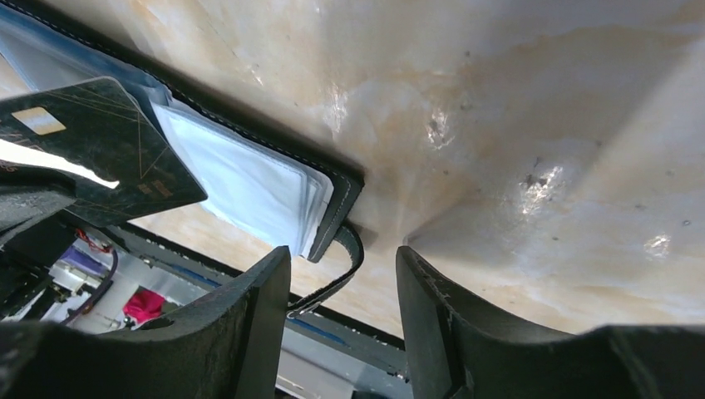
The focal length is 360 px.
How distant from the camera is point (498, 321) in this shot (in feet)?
0.244

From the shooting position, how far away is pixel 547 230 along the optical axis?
0.105 metres

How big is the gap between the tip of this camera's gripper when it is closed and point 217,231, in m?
0.140

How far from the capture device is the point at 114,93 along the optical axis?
0.398ft

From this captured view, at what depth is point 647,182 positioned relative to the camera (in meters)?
0.078

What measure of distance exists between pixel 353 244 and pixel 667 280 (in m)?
0.107

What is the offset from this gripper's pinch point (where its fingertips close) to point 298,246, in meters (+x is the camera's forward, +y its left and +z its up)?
(0.028, 0.023, -0.001)

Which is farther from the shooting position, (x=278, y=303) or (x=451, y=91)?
(x=278, y=303)

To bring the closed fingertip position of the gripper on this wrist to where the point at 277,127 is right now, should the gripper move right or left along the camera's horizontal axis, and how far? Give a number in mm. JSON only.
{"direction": "left", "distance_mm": 21}

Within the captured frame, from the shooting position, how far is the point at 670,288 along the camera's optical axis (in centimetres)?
10.3

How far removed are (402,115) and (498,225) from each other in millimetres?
49

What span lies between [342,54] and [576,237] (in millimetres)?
82

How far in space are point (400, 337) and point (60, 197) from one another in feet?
0.776

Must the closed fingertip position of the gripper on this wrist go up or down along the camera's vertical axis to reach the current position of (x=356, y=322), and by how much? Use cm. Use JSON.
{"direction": "down", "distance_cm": 8.5}

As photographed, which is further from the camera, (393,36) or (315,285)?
(315,285)

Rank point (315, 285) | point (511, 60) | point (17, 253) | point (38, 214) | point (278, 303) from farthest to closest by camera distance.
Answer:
point (17, 253) → point (315, 285) → point (38, 214) → point (278, 303) → point (511, 60)

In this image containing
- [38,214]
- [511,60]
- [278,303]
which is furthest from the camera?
[38,214]

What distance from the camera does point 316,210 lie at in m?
0.139

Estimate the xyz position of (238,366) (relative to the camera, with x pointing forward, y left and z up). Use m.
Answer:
(0.076, 0.024, -0.035)

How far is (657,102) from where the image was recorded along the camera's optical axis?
2.53 inches

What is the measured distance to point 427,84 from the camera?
3.21 inches

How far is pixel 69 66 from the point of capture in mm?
126

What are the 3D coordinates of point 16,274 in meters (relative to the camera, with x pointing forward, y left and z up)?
(0.418, 0.396, -0.086)

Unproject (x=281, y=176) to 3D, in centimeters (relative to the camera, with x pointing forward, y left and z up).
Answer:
(12.6, 2.5, 0.9)

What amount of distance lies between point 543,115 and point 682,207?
0.039 meters

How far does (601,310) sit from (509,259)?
0.040 m

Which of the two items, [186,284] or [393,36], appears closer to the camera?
[393,36]
